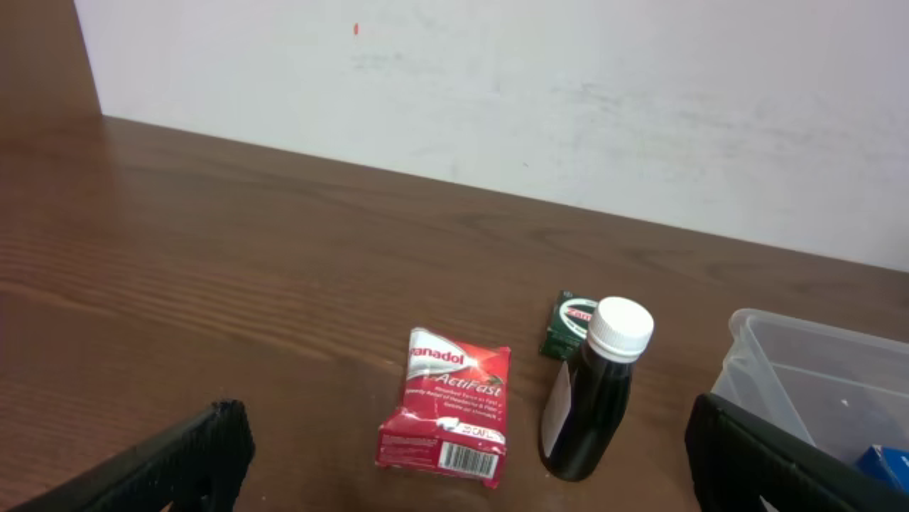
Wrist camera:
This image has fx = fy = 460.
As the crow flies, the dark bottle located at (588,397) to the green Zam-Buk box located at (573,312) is 0.136 m.
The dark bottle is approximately 0.040 m in width.
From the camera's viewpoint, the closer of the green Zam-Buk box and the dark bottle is the dark bottle.
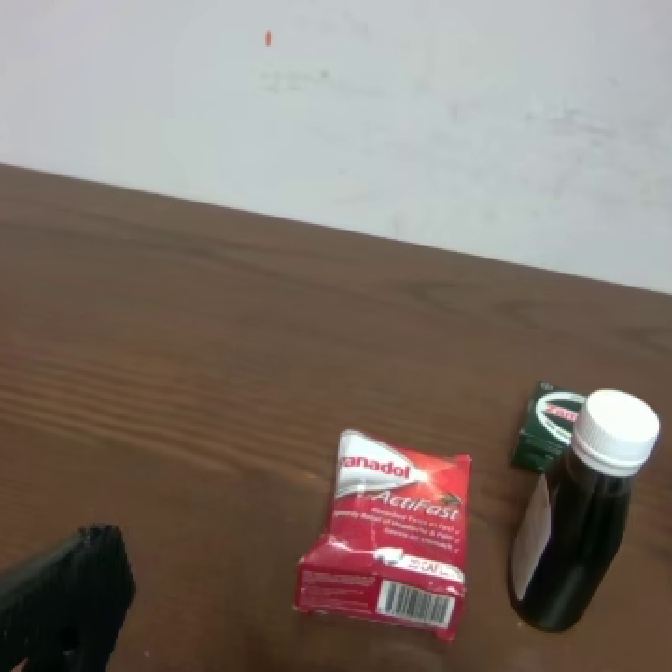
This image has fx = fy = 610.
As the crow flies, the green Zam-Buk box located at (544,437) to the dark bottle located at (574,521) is 0.114 m.
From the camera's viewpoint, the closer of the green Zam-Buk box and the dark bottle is the dark bottle.
